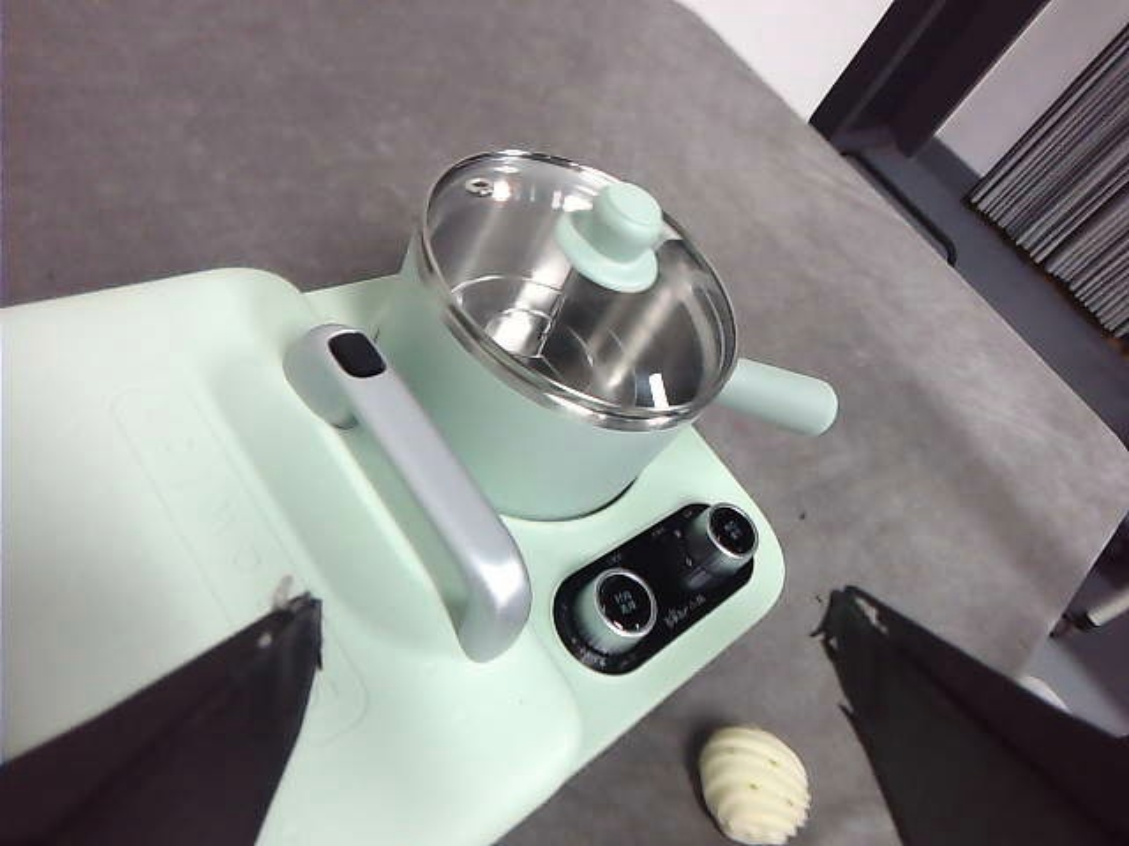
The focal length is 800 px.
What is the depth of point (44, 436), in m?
0.27
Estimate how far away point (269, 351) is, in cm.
33.2
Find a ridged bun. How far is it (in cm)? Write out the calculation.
Position in the image: (757, 783)
Endpoints: (699, 785), (808, 785)
Apparent size = 808 - 699 = 109 px
Real size ~ 5.5 cm
Depth = focal length * real size / apparent size = 800 * 5.5 / 109 = 40.4 cm
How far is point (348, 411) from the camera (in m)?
0.30
